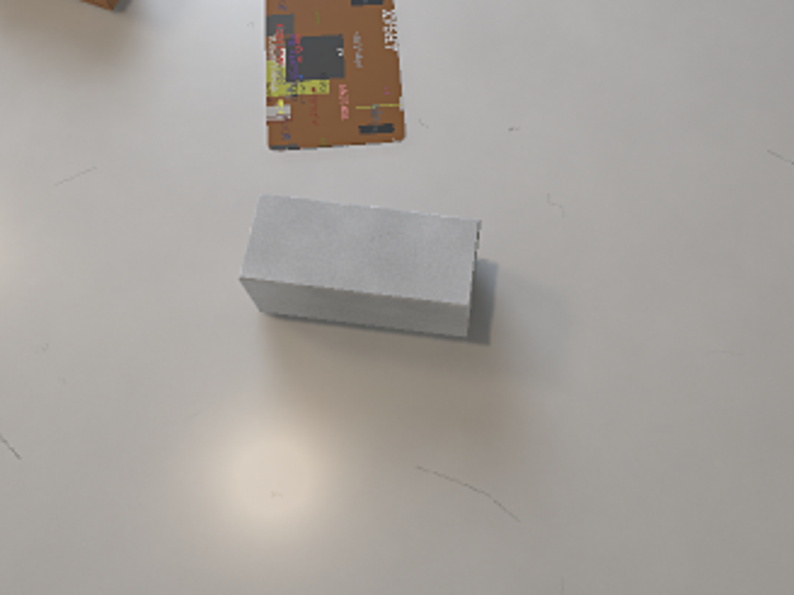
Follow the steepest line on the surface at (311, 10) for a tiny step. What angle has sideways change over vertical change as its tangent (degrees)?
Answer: 90°
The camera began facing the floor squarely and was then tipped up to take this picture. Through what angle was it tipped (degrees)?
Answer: 20°
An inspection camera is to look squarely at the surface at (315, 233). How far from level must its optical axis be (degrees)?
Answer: 90°
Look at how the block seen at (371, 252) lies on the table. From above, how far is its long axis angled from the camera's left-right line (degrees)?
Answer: 8°
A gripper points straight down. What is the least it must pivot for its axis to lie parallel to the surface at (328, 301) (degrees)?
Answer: 1°
